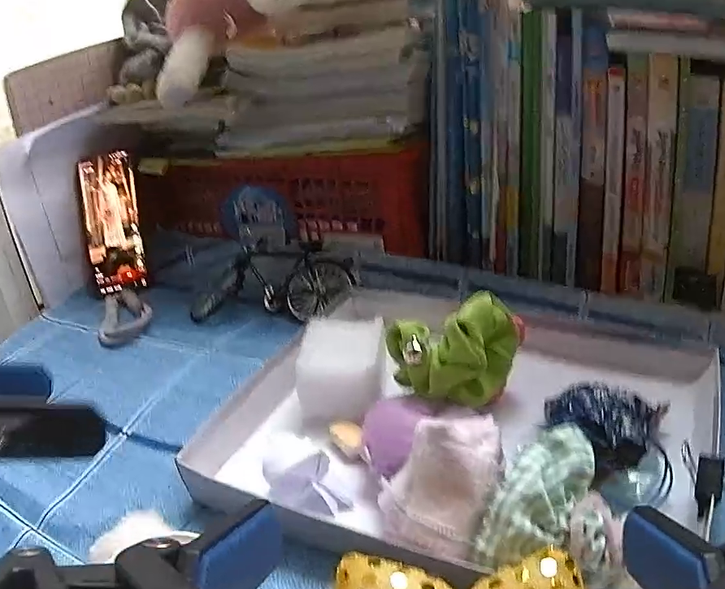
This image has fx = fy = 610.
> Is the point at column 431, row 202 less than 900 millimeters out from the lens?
yes
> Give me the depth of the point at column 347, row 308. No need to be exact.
~504 millimeters
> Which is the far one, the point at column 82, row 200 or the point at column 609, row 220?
the point at column 82, row 200
